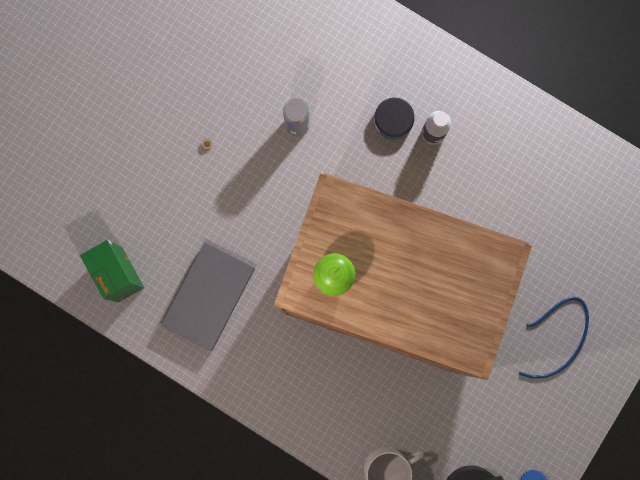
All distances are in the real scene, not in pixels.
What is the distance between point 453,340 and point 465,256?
14.3 cm

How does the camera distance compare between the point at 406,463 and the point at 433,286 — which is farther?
the point at 406,463

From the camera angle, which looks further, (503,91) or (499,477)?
(503,91)

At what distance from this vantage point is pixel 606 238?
2.169m

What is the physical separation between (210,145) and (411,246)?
628 millimetres

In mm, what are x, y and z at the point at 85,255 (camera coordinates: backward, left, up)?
(-2008, 461, -30)

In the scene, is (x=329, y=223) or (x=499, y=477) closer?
(x=329, y=223)

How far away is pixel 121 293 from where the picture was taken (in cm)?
205.7

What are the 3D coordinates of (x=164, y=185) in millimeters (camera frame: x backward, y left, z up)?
(-2180, 332, 116)

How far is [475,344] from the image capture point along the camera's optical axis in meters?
1.717

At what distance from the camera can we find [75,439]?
118.95 inches

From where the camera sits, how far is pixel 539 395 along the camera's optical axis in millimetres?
2135

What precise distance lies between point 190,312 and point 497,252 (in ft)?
2.310

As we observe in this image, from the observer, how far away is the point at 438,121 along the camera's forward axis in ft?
6.745

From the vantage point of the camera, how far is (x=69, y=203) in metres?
2.176

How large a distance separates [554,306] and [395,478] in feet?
1.605

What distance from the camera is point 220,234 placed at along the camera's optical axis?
85.40 inches
